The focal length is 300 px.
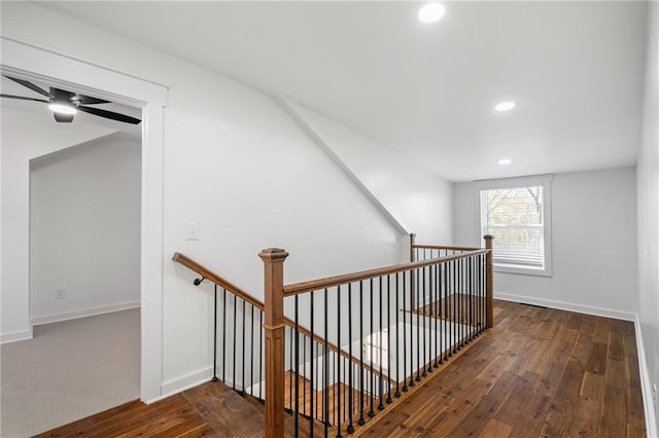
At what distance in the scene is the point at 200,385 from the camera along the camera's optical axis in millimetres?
2152

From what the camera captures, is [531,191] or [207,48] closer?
[207,48]

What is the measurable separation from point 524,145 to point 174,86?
12.4 feet

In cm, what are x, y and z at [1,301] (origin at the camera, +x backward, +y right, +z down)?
(-305, -336, 85)

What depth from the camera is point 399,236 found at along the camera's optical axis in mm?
4410

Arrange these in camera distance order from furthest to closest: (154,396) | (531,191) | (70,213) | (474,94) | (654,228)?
1. (531,191)
2. (70,213)
3. (474,94)
4. (154,396)
5. (654,228)

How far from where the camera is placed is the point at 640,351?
9.36 feet

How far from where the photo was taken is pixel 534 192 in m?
5.17

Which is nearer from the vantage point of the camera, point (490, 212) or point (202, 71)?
point (202, 71)

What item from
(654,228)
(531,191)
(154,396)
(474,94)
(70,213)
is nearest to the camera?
(654,228)

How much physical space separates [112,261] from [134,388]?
2762 mm

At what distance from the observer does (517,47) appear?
1.81m

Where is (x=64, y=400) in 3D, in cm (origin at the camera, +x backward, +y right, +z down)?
(-197, -176, 121)

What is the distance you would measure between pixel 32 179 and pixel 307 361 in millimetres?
3896

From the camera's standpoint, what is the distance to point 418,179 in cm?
490

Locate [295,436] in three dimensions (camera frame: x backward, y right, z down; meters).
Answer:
(-1.55, -0.18, 1.14)

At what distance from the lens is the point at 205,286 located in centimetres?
223

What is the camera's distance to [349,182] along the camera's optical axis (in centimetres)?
360

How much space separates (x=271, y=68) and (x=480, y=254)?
2.86 meters

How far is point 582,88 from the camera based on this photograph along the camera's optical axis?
7.38 ft

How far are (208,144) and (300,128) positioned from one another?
102 cm

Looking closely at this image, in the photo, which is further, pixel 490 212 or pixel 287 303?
pixel 490 212

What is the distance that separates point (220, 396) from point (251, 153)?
1.85 m
